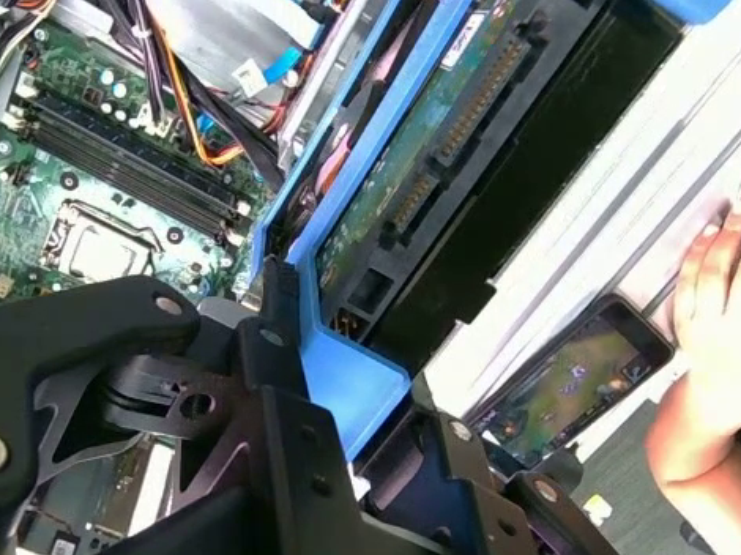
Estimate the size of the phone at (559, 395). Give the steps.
True size ≈ 14.5 cm
Opposite edges: (501, 447), (644, 321)
Apparent size = sqrt((644 - 501)^2 + (447 - 321)^2) = 191 px
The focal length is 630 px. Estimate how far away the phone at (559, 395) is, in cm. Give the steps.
Distance from the camera = focal length * true size / apparent size = 630 * 14.5 / 191 = 47.8 cm
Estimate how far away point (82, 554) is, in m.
0.372
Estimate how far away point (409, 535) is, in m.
0.093
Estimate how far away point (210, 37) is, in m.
0.372
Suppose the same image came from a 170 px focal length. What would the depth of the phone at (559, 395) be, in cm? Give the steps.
Distance from the camera = focal length * true size / apparent size = 170 * 14.5 / 191 = 12.9 cm
